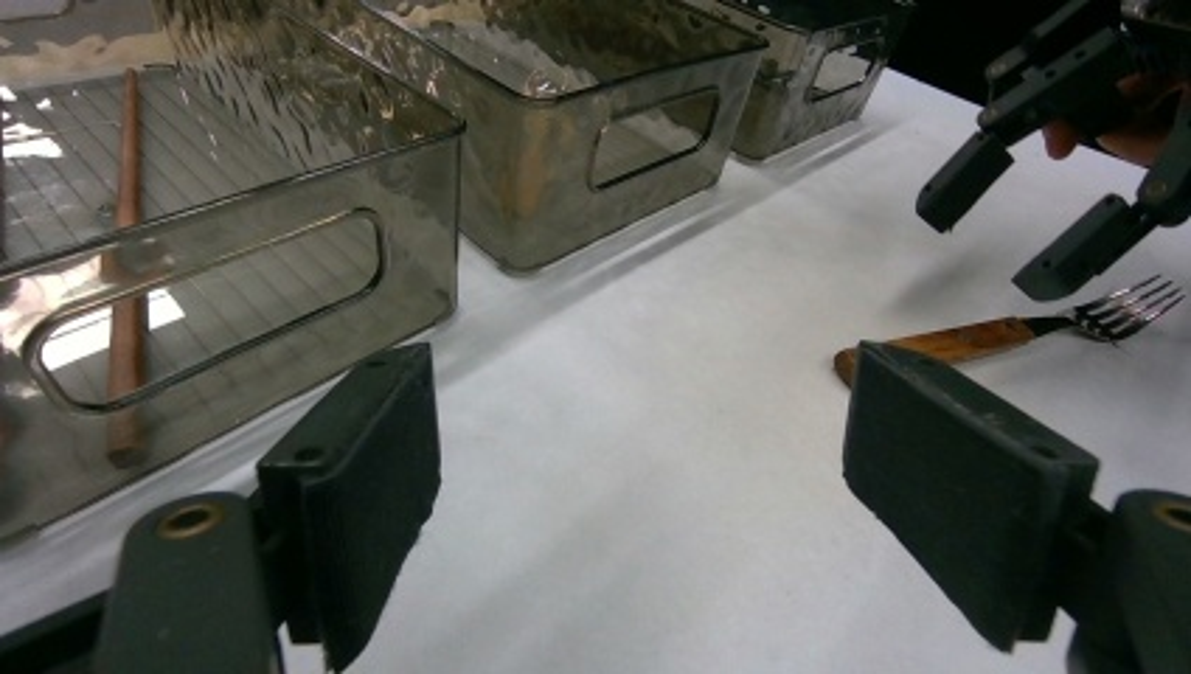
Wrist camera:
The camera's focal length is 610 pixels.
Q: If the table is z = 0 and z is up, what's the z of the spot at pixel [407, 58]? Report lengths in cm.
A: Its height is 6.7 cm.
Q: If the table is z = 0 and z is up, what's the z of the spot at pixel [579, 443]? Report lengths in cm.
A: It's 0.0 cm up.
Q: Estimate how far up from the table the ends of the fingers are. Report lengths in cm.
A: I'd estimate 8.1 cm.
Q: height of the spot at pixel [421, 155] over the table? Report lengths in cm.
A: It's 7.3 cm up.
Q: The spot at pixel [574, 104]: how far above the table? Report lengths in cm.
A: It's 7.4 cm up.
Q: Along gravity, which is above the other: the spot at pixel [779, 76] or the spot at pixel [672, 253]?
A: It's the spot at pixel [779, 76].
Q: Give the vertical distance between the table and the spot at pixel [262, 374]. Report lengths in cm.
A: Its height is 1.9 cm.
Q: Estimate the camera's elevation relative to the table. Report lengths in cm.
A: The camera is at 16.3 cm.
